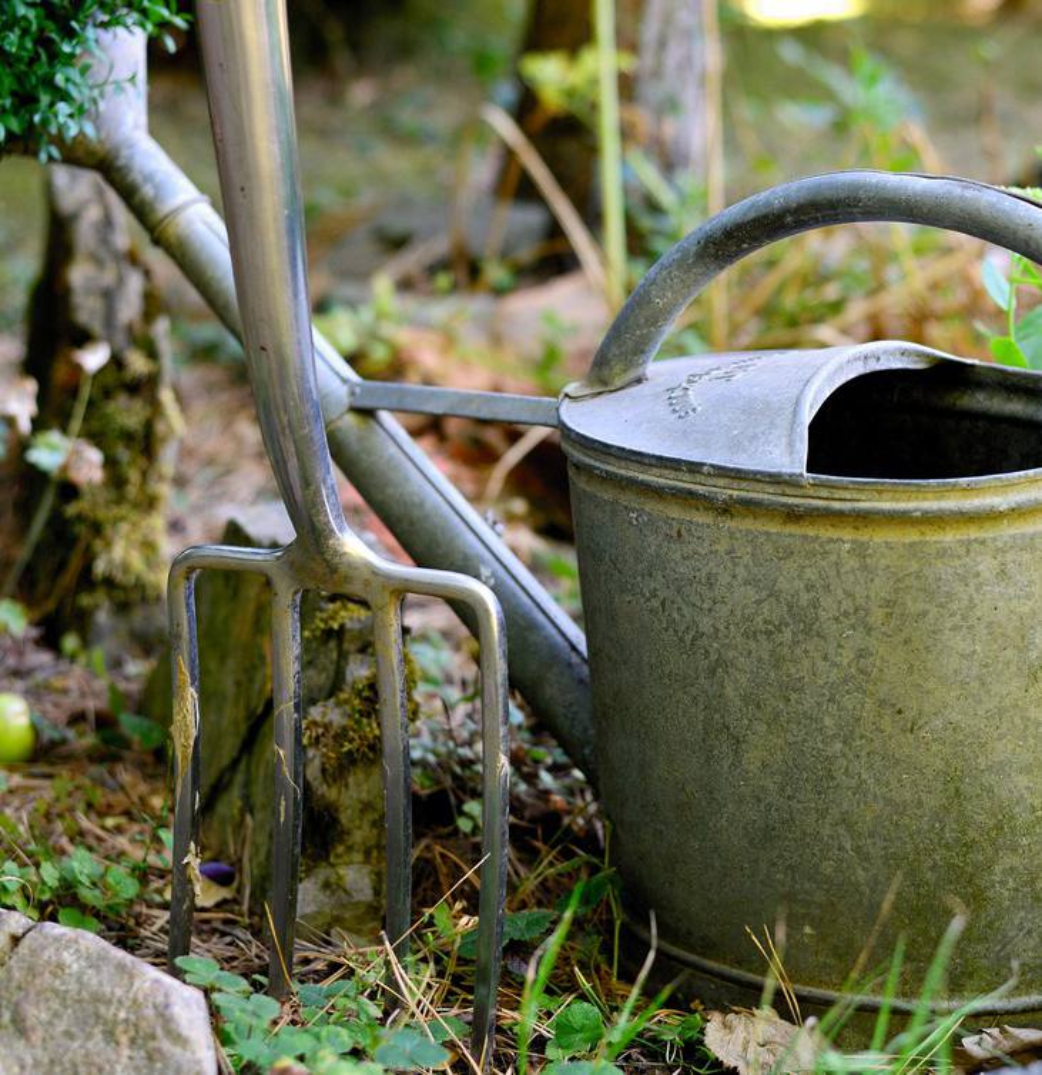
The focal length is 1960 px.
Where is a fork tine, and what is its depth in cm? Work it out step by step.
Pixel: (489, 777)
Edge pixels: (468, 576), (489, 1060)
Size in the image = √((489 - 468)² + (1060 - 576)²) = 484 px
Actual size ≈ 26.4 cm
Depth = focal length × actual size / size in the image = 1960 × 26.4 / 484 = 106.9 cm
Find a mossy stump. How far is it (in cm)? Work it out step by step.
Pixel: (324, 739)
Edge pixels: (233, 522), (352, 938)
Size in the image = √((352 - 233)² + (938 - 522)²) = 433 px
Actual size ≈ 28.3 cm
Depth = focal length × actual size / size in the image = 1960 × 28.3 / 433 = 128.1 cm
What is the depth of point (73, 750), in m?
1.487
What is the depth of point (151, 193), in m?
1.292
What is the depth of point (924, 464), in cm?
123.8
